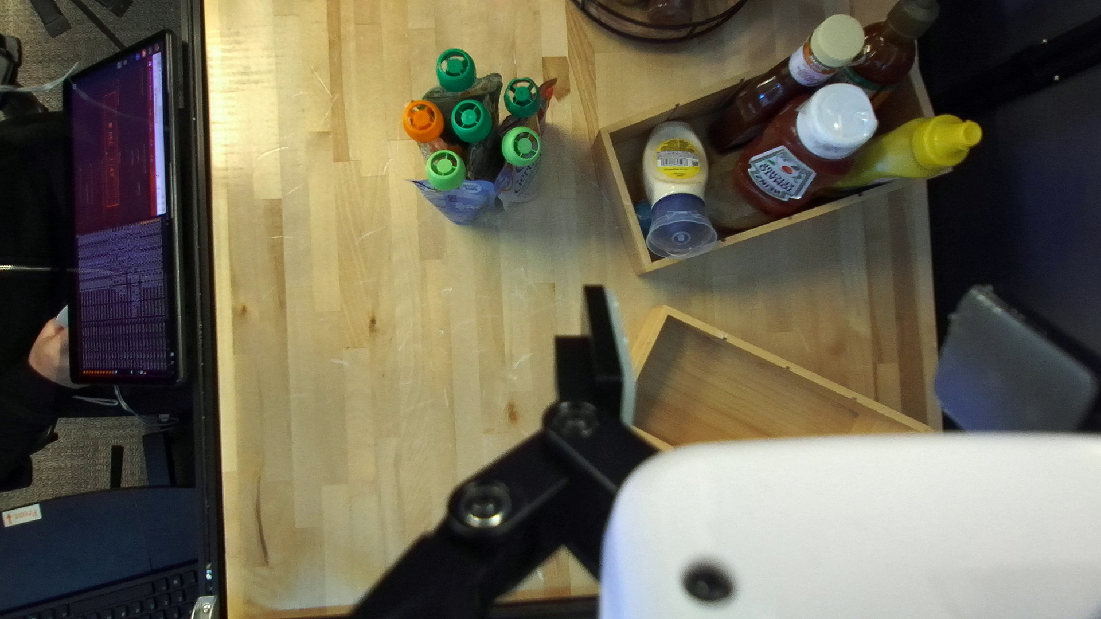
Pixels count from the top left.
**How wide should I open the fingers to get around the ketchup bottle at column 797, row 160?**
0.071m

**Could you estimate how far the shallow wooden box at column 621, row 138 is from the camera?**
0.607m

